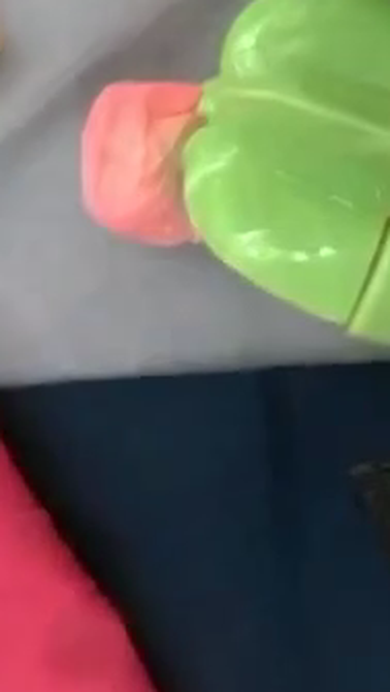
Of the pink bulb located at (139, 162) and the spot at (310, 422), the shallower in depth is the pink bulb located at (139, 162).
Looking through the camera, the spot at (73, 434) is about 15.2 centimetres away.
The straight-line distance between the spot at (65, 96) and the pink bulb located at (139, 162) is 3.5 centimetres.
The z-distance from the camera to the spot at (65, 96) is 14.3 centimetres.
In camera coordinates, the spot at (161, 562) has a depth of 15.3 centimetres.
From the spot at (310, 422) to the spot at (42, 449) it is 6.0 centimetres.
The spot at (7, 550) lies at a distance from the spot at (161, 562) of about 3.3 centimetres.
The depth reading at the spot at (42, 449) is 15.4 centimetres.
